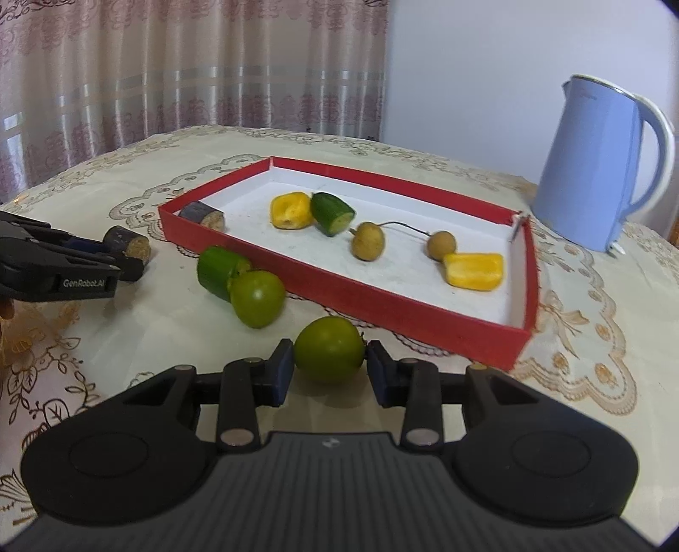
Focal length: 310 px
Which of pixel (x=192, y=221) or pixel (x=274, y=146) is the shorter distance from the camera?
Answer: pixel (x=192, y=221)
Out of pixel (x=349, y=240) and pixel (x=506, y=59), which one is the farther away?
Answer: pixel (x=506, y=59)
Can you see whether pixel (x=341, y=14) or pixel (x=111, y=101) is farther from the camera?
Answer: pixel (x=341, y=14)
What's the z-distance of pixel (x=539, y=171) from the camera?
Answer: 36.8 in
Tell me the distance between pixel (x=539, y=171) and pixel (x=192, y=221).
Answer: 45.8 in
